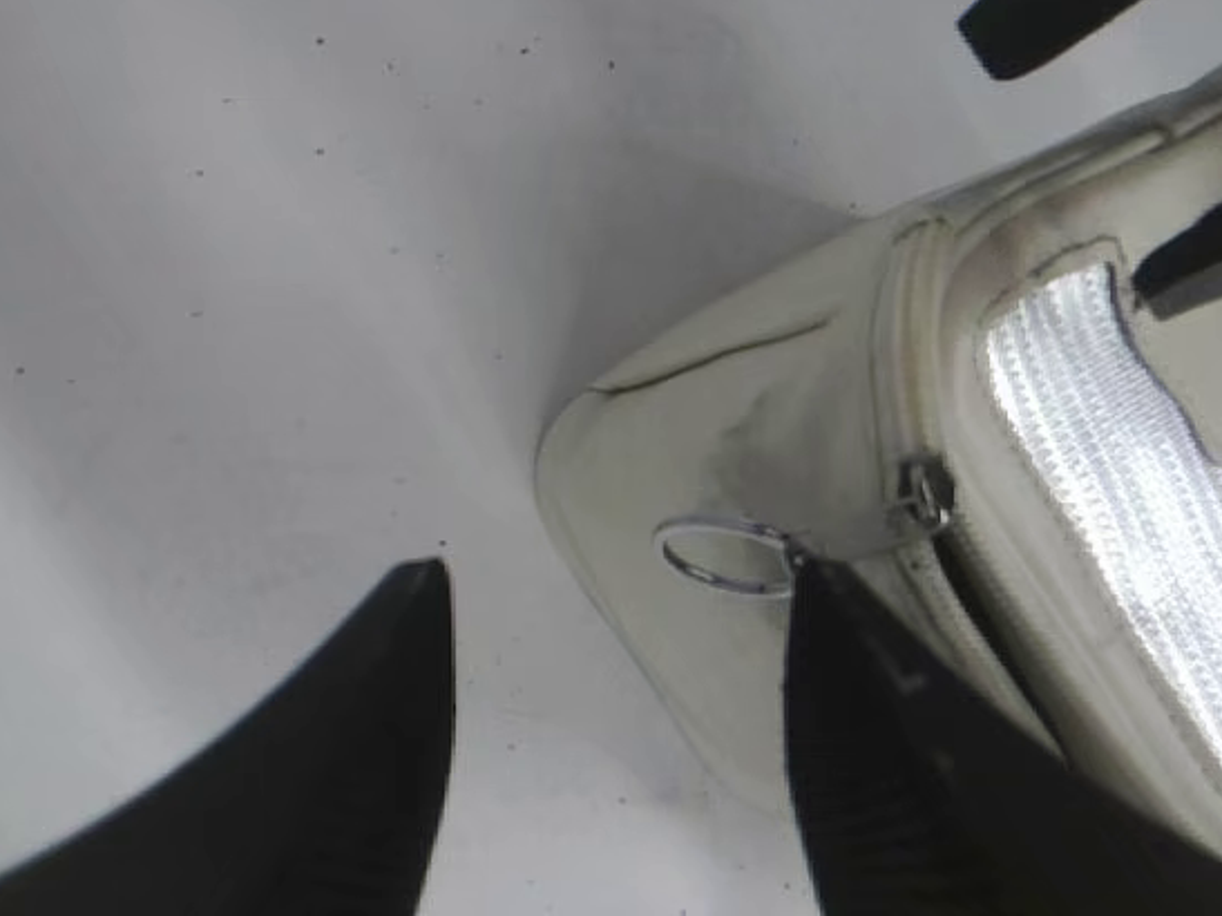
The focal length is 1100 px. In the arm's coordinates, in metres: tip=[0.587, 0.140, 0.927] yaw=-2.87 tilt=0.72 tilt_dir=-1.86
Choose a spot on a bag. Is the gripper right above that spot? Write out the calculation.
Bag: pixel (1022, 401)
Where the gripper would land: (327, 625)
Offset right in the image ≈ 0.084 m
Offset up in the image ≈ 0.039 m
Image right, in the arm's axes = (cos(yaw), sin(yaw)) = (cos(-2.87), sin(-2.87)) = (-0.963, -0.268)
Image up, in the arm's axes = (-sin(yaw), cos(yaw)) = (0.268, -0.963)
Move = offset right × image right + offset up × image up = 0.084 × (-0.963, -0.268) + 0.039 × (0.268, -0.963) = (-0.070, -0.060) m
Goal = tip + move = (0.587, 0.140) + (-0.070, -0.060) = (0.517, 0.080) m
Distance to move = √((-0.070)² + (-0.060)²) = 0.092 m
Lined up (within 0.02 m)? 0.092 ≥ 0.02, so no
